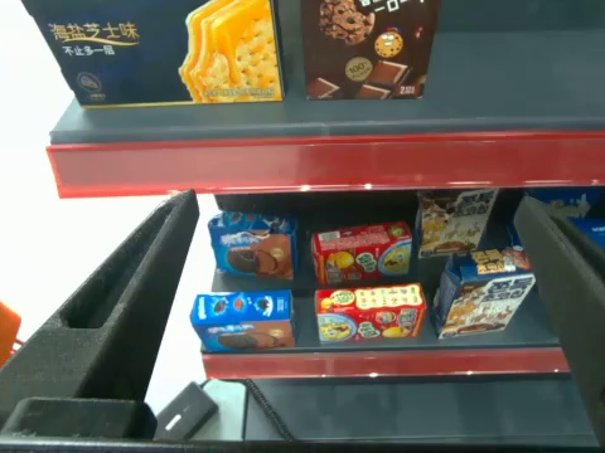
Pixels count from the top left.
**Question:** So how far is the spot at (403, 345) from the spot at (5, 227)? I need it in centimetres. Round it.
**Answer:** 137 cm

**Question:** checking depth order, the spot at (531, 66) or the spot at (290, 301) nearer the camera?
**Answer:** The spot at (531, 66)

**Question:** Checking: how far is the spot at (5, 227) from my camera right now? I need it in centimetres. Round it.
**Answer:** 137 cm

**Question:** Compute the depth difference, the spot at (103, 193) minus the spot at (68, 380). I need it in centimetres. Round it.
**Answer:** 22 cm

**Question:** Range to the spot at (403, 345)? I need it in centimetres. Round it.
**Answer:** 57 cm

